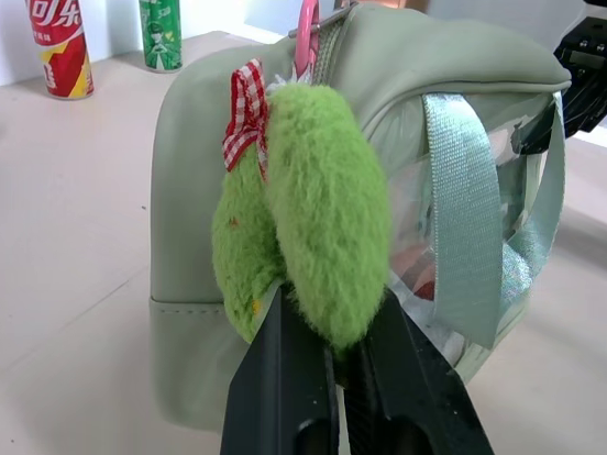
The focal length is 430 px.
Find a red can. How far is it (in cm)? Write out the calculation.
Pixel: (58, 46)
Endpoints: (40, 51), (84, 43)
Size in the image = sqrt((84 - 40)^2 + (51 - 43)^2) = 45 px
Actual size: about 5.0 cm
Depth = focal length * actual size / size in the image = 430 * 5.0 / 45 = 47.8 cm
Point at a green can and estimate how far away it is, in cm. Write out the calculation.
Pixel: (162, 33)
Endpoints: (142, 35), (180, 34)
Size in the image = sqrt((180 - 142)^2 + (35 - 34)^2) = 38 px
Actual size: about 5.4 cm
Depth = focal length * actual size / size in the image = 430 * 5.4 / 38 = 61.1 cm
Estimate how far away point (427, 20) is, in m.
0.124
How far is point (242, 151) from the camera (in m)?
0.090
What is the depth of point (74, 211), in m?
0.368
